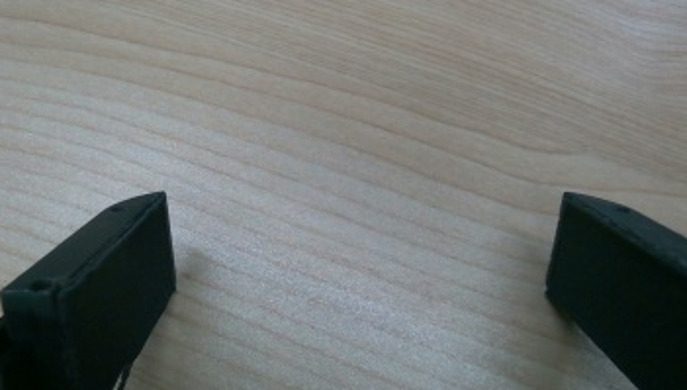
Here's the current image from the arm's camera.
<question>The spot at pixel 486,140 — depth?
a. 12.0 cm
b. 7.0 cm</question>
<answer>a. 12.0 cm</answer>
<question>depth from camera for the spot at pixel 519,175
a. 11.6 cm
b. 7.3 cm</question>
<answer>a. 11.6 cm</answer>
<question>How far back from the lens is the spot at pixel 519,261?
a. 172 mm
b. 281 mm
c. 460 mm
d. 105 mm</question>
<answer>d. 105 mm</answer>
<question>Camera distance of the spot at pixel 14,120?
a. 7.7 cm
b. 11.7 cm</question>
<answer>b. 11.7 cm</answer>
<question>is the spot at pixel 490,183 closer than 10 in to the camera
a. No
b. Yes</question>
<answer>b. Yes</answer>
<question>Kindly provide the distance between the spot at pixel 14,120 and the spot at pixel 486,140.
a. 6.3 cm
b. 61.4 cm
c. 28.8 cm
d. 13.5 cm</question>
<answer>d. 13.5 cm</answer>
